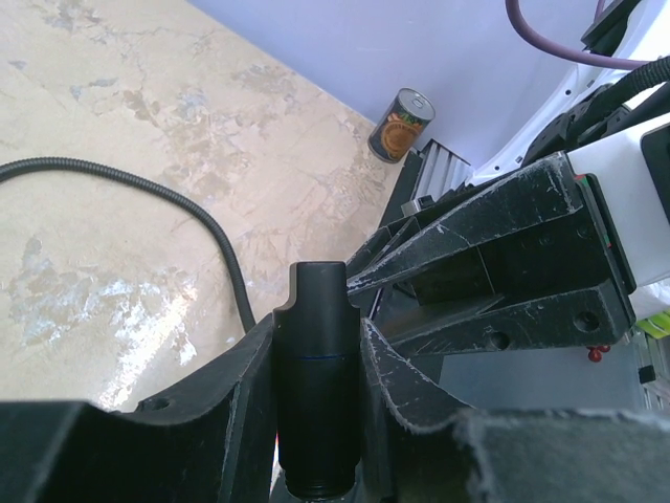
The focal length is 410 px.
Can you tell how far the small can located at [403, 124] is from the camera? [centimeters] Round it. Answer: 68 cm
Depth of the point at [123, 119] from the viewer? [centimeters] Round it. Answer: 54 cm
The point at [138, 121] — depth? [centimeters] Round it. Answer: 55 cm
